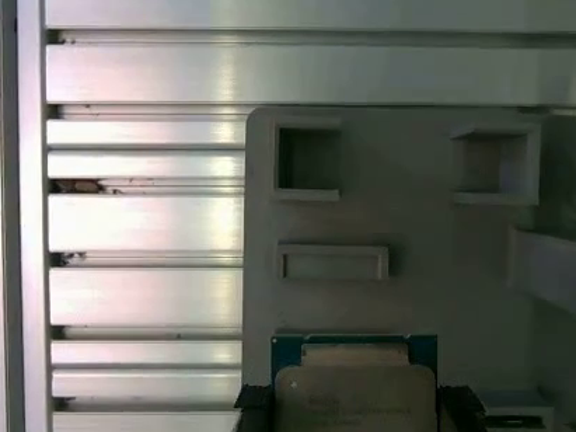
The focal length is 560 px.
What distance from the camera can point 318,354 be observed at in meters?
0.145

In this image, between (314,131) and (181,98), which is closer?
(314,131)

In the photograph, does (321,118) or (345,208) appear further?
(345,208)

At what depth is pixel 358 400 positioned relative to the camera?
142mm

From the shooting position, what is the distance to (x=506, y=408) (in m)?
0.276

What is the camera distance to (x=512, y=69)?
0.289m

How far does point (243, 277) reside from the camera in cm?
29.6

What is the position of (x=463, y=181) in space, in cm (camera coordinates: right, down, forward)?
(9.3, -1.8, 28.8)

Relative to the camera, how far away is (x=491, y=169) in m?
0.286

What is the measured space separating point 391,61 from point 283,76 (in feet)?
0.191

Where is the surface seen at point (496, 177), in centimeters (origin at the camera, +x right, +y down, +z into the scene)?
(11.0, -2.0, 28.6)

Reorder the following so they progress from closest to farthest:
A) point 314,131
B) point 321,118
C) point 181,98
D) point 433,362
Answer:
point 433,362 < point 321,118 < point 314,131 < point 181,98

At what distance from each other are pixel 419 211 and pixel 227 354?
0.425 feet

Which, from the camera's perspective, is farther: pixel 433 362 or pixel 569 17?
pixel 569 17

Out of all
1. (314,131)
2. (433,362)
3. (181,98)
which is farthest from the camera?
(181,98)

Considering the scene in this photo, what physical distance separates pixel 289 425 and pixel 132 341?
0.188m

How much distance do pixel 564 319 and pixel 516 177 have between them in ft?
0.294

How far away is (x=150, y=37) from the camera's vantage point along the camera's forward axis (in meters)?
0.296

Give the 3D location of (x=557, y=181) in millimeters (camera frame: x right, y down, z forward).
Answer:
(144, -18, 287)

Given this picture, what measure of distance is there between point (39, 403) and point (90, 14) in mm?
211

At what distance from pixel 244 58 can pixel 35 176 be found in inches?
5.04

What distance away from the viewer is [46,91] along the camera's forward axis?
0.303 meters

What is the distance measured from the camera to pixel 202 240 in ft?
0.992
